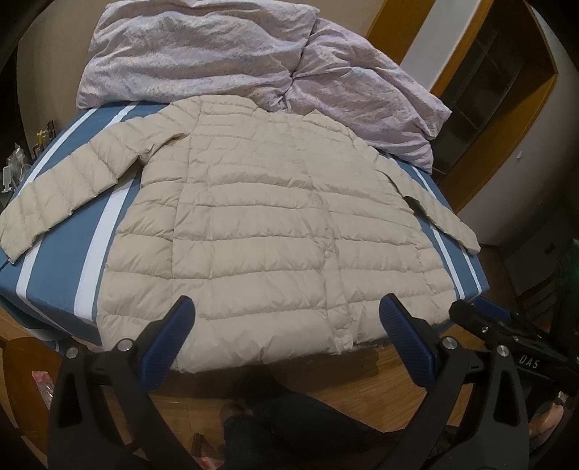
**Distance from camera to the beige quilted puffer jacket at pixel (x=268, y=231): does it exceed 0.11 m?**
yep

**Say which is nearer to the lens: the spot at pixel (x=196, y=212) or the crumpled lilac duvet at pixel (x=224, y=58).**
the spot at pixel (x=196, y=212)

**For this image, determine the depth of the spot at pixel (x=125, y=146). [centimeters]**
25.5 cm

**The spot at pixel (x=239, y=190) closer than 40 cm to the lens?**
yep

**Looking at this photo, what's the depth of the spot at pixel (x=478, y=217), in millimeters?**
1530 mm

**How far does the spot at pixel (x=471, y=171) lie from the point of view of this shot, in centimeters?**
123.3 cm

